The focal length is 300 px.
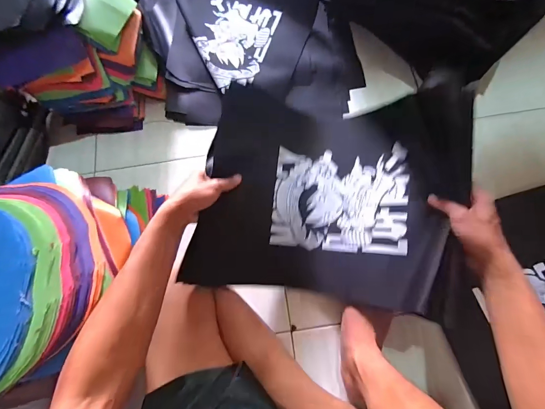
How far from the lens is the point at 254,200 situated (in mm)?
567

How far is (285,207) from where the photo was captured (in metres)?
0.601

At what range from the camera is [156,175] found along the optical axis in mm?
681

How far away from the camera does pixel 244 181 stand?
55.2 centimetres

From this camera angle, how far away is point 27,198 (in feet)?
1.455

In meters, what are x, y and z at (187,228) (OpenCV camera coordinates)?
(-0.132, 0.036, 0.475)

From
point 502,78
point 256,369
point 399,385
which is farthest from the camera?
point 502,78

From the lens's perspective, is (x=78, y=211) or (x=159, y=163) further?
(x=159, y=163)

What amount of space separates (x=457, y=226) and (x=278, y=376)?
0.367 meters

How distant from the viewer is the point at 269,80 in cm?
69.2

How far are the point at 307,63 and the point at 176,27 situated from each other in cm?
34.6

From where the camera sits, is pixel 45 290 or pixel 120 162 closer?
pixel 45 290

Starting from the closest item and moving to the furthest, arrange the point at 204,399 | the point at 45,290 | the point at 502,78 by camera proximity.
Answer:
the point at 45,290 < the point at 204,399 < the point at 502,78

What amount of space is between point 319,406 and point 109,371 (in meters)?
0.335

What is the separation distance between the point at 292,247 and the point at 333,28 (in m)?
0.560

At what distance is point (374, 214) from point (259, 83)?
394mm

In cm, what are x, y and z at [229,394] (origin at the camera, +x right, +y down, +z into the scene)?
(-6.4, 28.0, 46.2)

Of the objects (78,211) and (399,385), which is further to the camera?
(78,211)

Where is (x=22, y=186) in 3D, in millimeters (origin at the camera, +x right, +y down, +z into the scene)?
(-380, -29, 466)

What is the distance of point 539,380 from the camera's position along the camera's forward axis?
1.099 feet

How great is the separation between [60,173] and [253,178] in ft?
1.053

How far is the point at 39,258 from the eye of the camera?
41.2 centimetres

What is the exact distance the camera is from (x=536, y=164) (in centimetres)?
63.8
